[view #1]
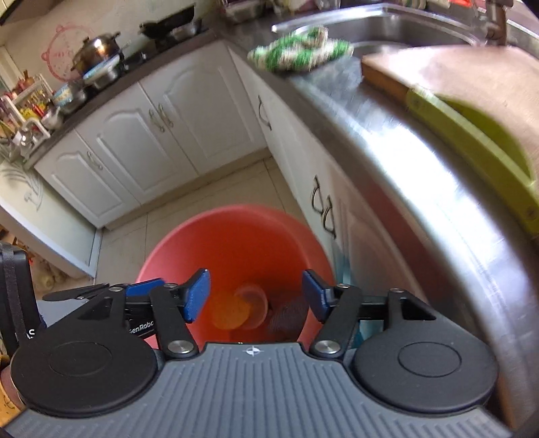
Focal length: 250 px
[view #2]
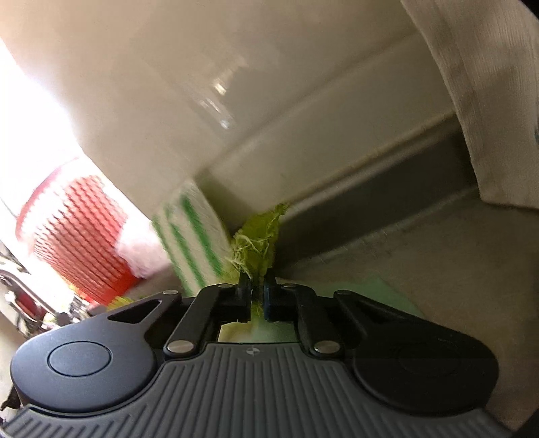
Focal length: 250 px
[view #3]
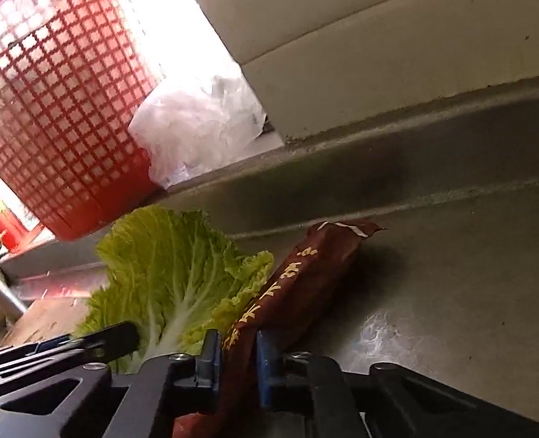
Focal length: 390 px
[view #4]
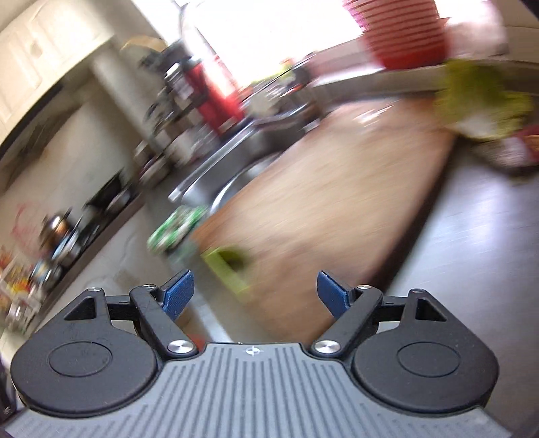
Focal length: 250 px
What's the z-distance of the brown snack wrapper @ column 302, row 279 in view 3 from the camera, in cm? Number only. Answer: 14.9
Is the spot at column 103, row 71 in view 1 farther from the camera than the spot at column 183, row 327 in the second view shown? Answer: Yes
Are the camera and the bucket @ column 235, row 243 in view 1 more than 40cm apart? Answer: No
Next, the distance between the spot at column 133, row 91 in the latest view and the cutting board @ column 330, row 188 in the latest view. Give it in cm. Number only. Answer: 135.5
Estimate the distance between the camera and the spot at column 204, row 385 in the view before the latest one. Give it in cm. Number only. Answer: 9.2
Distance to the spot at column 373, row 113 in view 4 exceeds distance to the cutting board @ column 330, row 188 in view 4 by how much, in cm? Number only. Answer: 7.7
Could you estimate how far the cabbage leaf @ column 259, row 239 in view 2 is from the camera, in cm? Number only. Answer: 13.7
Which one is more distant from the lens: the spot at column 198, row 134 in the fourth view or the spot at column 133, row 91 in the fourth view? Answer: spot at column 133, row 91 in the fourth view
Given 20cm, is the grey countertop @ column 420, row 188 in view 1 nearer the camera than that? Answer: Yes
